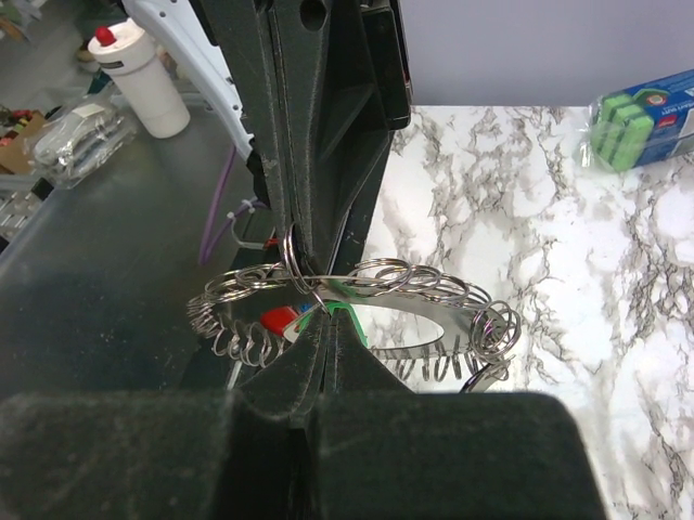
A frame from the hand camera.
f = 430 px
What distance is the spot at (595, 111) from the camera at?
50.6 cm
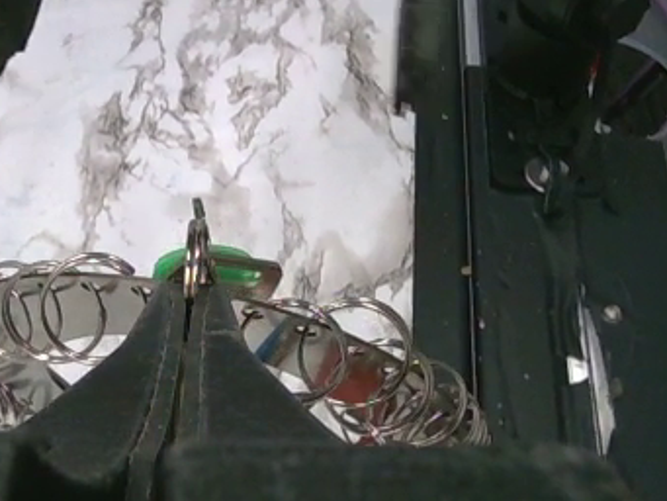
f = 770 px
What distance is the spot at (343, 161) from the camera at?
51.0 cm
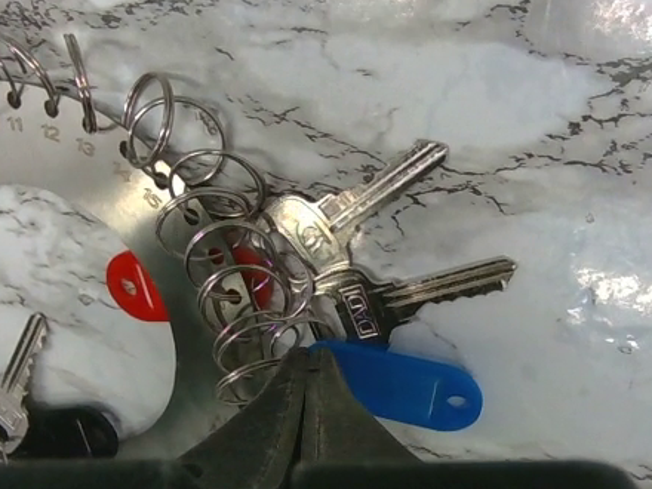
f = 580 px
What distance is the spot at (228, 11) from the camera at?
13.5 cm
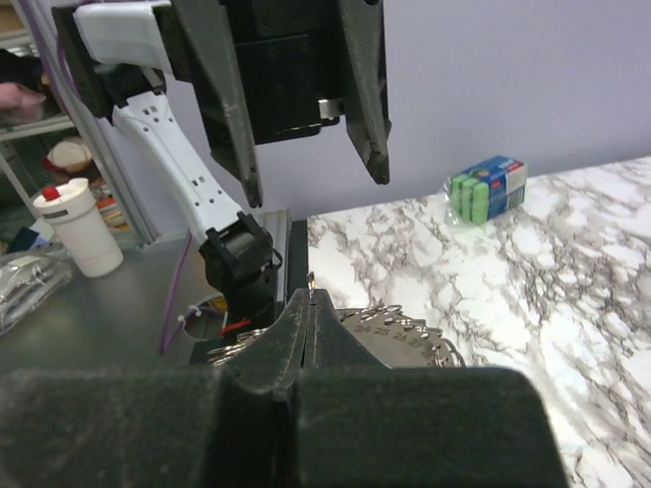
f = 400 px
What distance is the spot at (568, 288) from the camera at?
52.8 cm
